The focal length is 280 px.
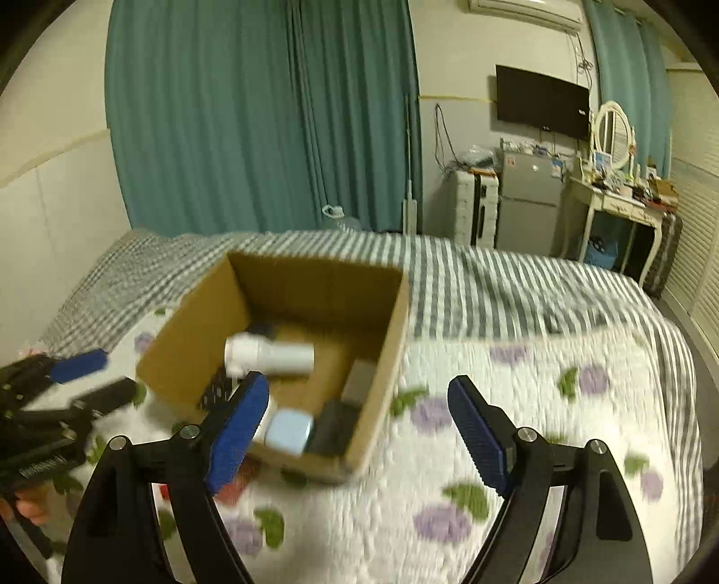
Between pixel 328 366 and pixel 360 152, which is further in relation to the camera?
pixel 360 152

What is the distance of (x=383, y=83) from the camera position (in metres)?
1.601

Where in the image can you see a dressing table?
(619,202)

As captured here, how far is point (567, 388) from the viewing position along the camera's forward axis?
0.773ft

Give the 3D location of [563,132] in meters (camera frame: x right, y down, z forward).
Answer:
(1.456, -1.206, 1.276)

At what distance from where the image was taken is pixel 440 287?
39.3 cm

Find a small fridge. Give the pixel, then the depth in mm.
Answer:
(530,202), 1417 mm

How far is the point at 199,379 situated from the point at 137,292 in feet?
1.021

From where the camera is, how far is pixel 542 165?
4.155 ft

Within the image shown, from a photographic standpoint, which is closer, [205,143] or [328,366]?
[328,366]

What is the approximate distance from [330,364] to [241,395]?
0.227 metres

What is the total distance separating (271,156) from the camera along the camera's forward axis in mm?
1630

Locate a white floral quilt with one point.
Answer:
(516, 404)

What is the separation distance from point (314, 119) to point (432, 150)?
0.978m

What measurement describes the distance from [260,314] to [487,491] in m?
0.349

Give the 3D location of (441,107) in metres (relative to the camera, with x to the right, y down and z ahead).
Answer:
(0.598, -1.397, 1.568)

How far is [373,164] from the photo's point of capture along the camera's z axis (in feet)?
6.526

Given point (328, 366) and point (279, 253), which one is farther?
point (279, 253)

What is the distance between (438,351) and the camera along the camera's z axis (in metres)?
0.313

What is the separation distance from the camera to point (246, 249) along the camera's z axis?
0.547 meters
